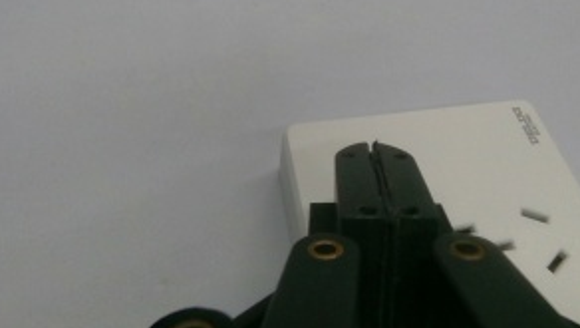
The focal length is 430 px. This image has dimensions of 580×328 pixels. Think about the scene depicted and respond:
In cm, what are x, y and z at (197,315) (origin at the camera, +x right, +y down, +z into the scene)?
(-1.3, 2.1, 6.3)

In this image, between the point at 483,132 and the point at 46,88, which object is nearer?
the point at 483,132

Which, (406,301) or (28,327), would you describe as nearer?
(406,301)

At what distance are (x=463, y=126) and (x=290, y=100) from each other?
0.07 meters

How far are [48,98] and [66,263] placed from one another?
2.62 inches

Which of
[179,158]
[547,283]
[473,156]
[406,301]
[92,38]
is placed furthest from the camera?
[92,38]

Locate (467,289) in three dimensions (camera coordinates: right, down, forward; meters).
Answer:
(0.026, 0.018, 0.062)

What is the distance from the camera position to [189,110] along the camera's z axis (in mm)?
165

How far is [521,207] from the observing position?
0.12 metres

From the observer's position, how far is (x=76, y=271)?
13.2cm

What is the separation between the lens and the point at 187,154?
0.15 meters

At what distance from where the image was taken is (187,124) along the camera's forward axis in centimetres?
16.1

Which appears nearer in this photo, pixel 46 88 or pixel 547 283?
pixel 547 283

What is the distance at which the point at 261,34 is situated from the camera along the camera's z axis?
188mm

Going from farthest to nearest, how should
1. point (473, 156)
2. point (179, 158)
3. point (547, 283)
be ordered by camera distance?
point (179, 158), point (473, 156), point (547, 283)

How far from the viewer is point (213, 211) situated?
0.14 m

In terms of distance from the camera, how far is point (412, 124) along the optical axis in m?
0.13

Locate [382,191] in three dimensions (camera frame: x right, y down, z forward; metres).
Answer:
(0.019, 0.006, 0.085)

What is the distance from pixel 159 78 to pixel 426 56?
0.368 ft

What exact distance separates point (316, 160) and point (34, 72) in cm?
11.9

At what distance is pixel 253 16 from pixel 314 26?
28 millimetres

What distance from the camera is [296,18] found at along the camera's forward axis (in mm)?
194

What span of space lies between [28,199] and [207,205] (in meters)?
0.06
